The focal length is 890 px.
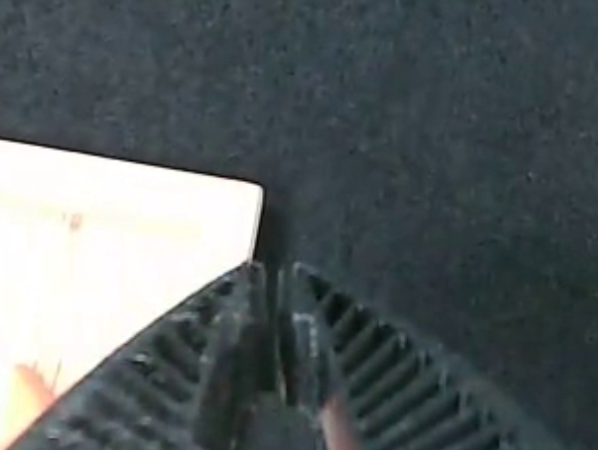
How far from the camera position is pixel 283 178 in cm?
17.4

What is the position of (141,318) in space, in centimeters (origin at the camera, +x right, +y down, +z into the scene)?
(-2.9, 1.7, 16.7)

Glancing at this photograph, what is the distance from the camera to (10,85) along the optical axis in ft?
0.588

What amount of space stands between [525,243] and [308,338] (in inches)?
2.59

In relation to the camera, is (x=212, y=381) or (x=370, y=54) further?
(x=370, y=54)

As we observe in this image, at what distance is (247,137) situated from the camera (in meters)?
0.175

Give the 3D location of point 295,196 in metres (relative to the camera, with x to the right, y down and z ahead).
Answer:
(-0.001, -0.006, 0.173)

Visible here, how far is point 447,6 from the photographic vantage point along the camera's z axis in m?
0.179

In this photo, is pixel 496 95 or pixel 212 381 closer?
pixel 212 381

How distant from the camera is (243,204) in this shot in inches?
6.62

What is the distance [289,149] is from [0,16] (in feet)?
0.211

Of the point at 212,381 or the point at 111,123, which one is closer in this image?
the point at 212,381

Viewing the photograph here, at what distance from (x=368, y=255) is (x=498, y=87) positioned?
0.043m

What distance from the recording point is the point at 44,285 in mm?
169

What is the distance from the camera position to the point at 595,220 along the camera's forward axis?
171 millimetres

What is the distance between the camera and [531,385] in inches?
6.53

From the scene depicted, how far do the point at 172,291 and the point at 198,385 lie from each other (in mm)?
62

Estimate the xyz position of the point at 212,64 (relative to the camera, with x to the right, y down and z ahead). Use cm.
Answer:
(-1.7, -3.2, 17.8)

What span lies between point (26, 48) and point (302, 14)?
55 mm

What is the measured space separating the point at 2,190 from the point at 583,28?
0.118 m

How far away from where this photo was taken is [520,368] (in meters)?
0.166
